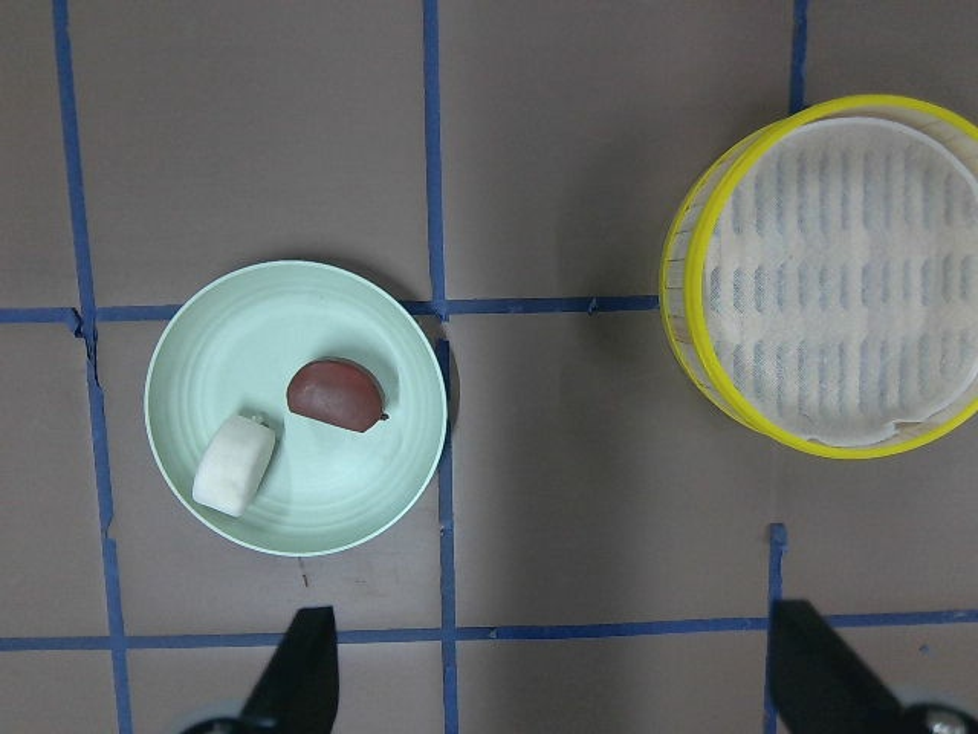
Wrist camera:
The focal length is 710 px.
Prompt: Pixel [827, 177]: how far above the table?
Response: around 3.1 cm

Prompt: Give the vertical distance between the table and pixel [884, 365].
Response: around 2.9 cm

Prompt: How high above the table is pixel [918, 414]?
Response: around 3.9 cm

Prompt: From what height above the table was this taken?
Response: around 49.4 cm

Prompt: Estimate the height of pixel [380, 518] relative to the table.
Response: around 2.1 cm

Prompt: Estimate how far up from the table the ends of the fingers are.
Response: around 34.3 cm

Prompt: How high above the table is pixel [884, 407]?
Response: around 3.0 cm

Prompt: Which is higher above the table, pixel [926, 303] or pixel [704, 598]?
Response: pixel [926, 303]

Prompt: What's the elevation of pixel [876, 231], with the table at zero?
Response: around 2.9 cm

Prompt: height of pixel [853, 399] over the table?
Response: around 3.0 cm

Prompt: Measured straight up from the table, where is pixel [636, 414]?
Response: around 0.0 cm

